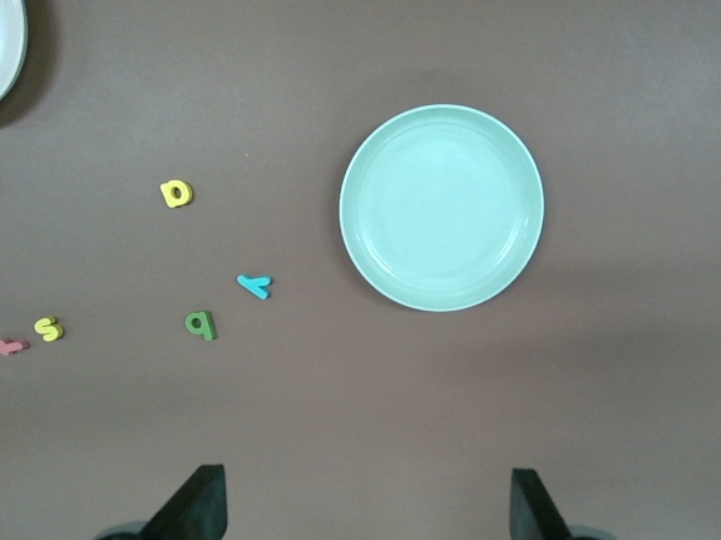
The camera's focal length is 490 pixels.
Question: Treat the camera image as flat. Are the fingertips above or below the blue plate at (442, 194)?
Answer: Below

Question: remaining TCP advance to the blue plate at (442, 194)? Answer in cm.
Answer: Around 33.8 cm

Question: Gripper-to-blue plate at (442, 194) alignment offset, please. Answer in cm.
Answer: Right 5.2 cm; up 12.9 cm

